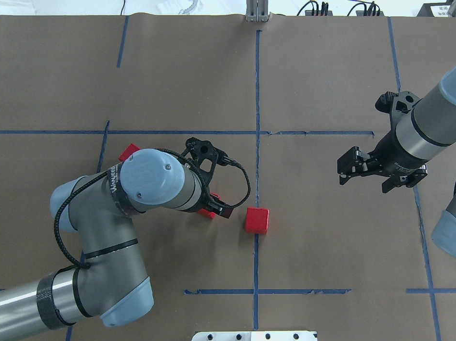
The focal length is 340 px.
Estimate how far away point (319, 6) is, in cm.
113.5
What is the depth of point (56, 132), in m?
0.896
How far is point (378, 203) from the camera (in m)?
0.829
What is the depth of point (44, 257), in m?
0.779
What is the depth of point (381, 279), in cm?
76.7
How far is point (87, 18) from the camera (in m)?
1.033
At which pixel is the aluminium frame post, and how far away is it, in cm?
(256, 10), 99.3 cm
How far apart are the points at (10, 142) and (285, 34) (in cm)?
81.6
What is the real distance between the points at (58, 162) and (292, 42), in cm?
72.6
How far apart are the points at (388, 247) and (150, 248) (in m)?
0.559
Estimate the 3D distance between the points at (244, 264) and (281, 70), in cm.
55.3
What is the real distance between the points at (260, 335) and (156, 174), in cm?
44.6
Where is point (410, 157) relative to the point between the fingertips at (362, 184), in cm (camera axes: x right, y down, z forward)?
3.2, -4.7, -14.9
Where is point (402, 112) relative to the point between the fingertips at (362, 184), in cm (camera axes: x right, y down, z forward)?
2.7, -12.0, -12.9
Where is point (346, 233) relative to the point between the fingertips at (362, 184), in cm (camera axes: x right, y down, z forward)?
-0.1, 12.0, 13.2
